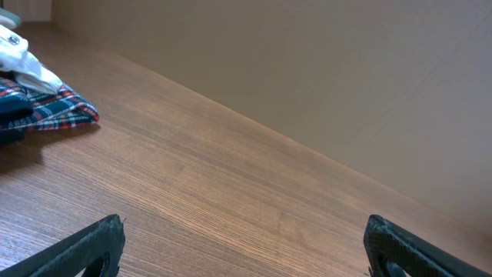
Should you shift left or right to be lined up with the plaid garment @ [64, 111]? The answer is left.
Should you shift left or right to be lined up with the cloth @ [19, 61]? The answer is left.
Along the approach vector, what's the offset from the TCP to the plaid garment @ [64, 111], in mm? Approx. 229 mm.
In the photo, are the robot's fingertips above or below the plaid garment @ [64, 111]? The robot's fingertips appear below the plaid garment @ [64, 111] in the photo.
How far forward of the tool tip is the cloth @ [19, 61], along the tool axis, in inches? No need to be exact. 8 in.
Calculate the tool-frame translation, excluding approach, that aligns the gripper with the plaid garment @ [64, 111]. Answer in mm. The gripper should go 234 mm left and 36 mm down.
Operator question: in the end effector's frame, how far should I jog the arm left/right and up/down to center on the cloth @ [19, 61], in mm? In the end effector's frame, pointing the fingers straight at the cloth @ [19, 61] calls for a shift of 245 mm left and 30 mm up.
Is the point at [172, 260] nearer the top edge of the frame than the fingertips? No.
